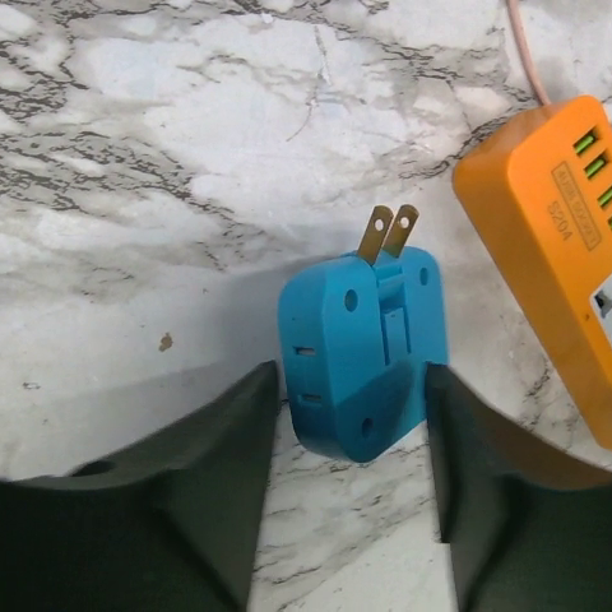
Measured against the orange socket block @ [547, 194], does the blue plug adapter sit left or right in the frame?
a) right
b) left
b) left
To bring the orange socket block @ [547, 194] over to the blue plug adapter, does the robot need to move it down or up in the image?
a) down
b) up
a) down
